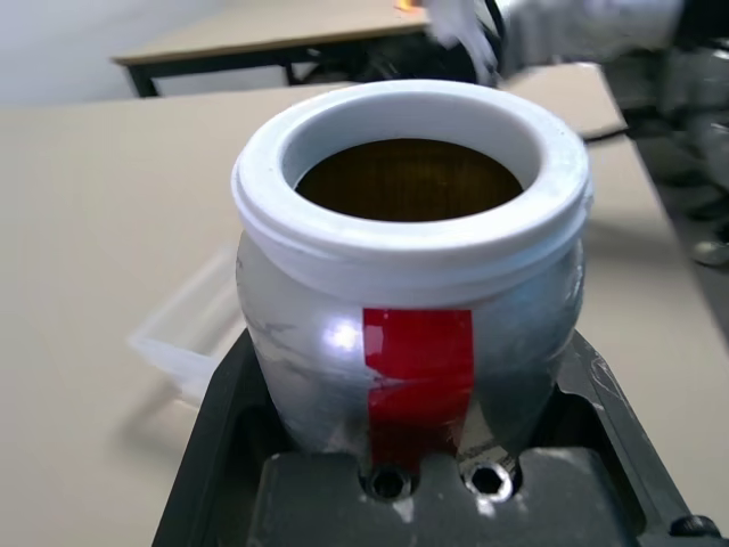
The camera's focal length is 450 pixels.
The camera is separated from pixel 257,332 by 7.0 cm.
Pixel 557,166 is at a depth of 6.1 cm.
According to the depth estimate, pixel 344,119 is 7.7 cm from the camera.
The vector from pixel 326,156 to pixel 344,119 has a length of 0.7 cm.
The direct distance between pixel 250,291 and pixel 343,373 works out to 2.0 cm.
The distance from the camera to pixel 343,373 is 6.2 cm.
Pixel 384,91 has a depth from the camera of 7.6 cm.
